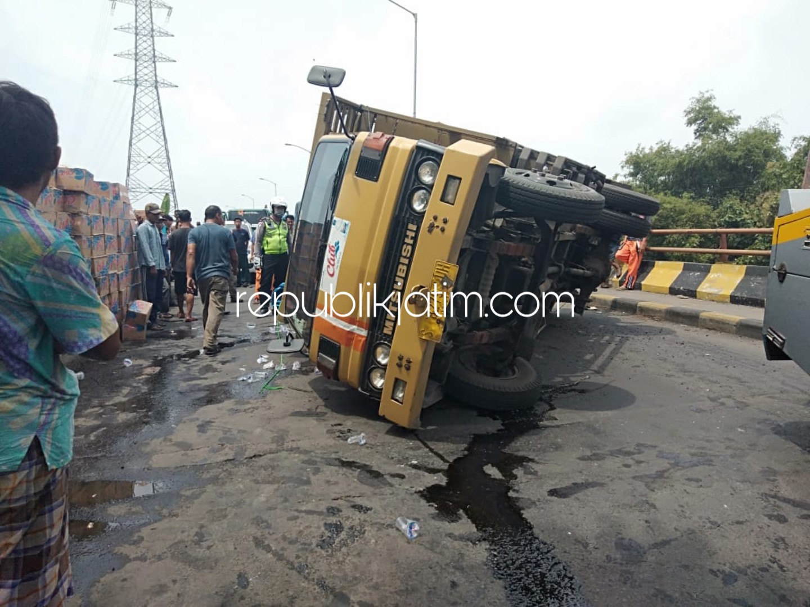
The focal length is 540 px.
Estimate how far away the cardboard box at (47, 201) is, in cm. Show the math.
Endpoints: (35, 204), (61, 204)
True size ≈ 27.2 cm
Apparent size = 61 − 35 = 26 px
Distance from the camera = focal length × true size ÷ apparent size = 540 × 27.2 ÷ 26 = 564.9 cm
